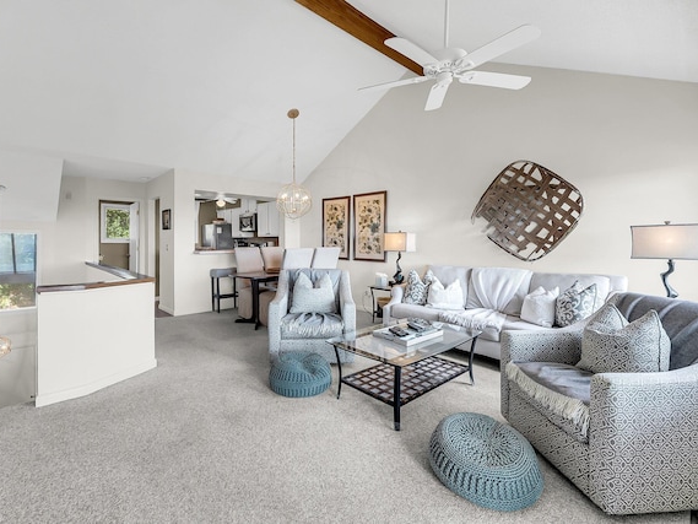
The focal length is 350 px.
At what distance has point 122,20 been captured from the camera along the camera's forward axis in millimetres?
2906

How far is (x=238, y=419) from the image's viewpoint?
2246mm

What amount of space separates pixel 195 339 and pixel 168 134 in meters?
2.65

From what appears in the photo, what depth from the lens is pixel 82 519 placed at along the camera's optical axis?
55.6 inches

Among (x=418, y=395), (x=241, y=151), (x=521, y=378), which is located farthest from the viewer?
(x=241, y=151)

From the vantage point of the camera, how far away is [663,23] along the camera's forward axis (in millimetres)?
2398

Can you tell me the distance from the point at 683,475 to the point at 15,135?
584 centimetres

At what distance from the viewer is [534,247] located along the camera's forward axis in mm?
3929

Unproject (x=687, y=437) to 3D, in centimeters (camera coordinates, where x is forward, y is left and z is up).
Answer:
(151, -141, -73)

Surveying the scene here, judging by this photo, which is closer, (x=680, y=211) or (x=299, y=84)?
(x=680, y=211)

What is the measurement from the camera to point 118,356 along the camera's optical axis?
279 cm

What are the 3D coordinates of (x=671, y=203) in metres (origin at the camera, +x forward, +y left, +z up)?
(3.21, -2.87, 0.53)

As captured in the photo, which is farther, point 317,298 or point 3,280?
point 3,280

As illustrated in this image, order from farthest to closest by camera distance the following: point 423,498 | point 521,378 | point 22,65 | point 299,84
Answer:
1. point 299,84
2. point 22,65
3. point 521,378
4. point 423,498

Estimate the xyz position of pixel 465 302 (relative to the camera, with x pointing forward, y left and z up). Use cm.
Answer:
(401, -132, -46)

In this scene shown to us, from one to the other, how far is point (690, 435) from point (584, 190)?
272 centimetres

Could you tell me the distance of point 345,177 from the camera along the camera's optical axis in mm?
5854

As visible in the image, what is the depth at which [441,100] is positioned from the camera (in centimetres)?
280

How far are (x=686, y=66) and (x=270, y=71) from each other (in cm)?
387

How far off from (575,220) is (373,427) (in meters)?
2.97

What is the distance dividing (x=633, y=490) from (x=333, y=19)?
4.20 m

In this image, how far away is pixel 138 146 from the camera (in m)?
4.40

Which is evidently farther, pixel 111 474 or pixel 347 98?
pixel 347 98
